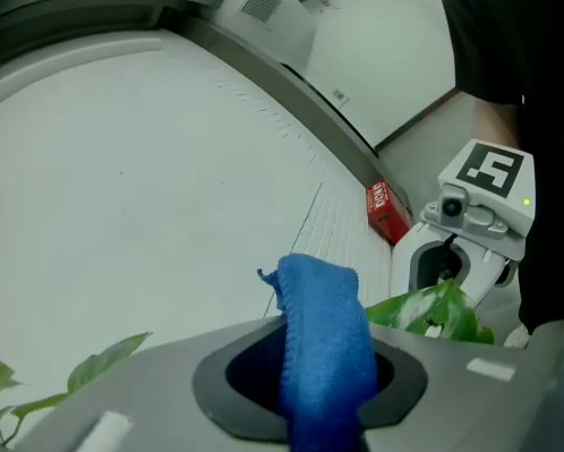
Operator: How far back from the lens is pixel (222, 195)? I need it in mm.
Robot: 622
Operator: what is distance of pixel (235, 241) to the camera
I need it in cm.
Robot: 56.8
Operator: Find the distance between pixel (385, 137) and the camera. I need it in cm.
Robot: 286.3
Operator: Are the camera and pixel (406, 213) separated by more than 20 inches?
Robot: yes
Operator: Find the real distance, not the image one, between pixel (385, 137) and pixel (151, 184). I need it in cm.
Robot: 381.7
